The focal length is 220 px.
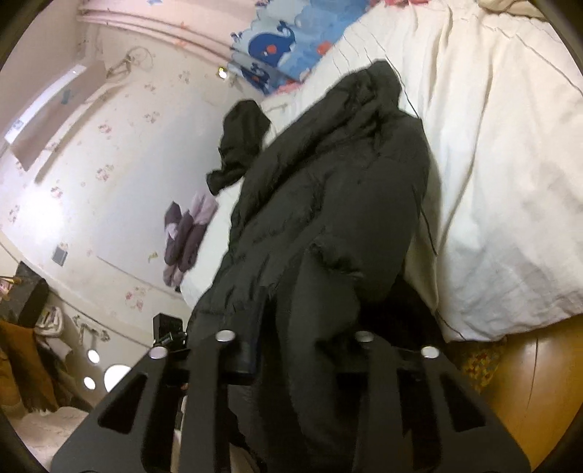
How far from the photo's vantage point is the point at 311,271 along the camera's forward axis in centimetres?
10.7

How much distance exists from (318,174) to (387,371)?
27.6 centimetres

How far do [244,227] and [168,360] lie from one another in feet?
1.488

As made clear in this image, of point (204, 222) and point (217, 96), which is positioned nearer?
point (204, 222)

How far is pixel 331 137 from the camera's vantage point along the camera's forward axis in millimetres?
313

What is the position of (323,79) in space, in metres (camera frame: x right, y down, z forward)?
(0.141, -0.685, 0.793)

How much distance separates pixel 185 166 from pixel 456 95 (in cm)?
144.2

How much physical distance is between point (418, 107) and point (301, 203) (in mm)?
197

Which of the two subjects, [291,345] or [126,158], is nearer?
[291,345]

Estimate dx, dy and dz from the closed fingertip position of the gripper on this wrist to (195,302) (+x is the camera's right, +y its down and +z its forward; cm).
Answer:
(-35.7, 20.5, 64.1)

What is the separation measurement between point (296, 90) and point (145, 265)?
1.261 m

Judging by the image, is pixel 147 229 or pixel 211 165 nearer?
pixel 147 229

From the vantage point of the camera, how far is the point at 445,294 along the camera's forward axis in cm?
15.4

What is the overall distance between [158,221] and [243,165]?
591 mm

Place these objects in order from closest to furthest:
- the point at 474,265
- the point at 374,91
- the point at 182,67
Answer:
1. the point at 474,265
2. the point at 374,91
3. the point at 182,67

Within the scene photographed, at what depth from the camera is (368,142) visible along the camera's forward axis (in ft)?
0.853

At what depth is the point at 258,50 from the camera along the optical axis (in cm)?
93.1

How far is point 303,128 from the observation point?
0.364 m

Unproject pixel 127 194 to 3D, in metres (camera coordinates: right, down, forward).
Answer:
(-0.949, -0.252, 1.047)

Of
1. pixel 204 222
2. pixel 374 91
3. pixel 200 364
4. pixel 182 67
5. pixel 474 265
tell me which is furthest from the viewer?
pixel 182 67

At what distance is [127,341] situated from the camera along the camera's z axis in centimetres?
84.1

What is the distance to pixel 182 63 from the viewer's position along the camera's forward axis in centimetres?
118.0

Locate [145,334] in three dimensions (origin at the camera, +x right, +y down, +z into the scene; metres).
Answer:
(-0.747, 0.502, 0.909)

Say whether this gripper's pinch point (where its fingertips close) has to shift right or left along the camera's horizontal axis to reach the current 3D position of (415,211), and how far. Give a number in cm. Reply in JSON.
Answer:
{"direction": "right", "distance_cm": 8.6}

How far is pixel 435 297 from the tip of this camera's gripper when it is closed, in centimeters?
12.6

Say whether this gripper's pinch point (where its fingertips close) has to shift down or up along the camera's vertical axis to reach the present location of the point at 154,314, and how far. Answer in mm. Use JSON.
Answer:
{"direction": "down", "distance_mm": 360}

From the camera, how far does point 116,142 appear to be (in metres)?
1.068
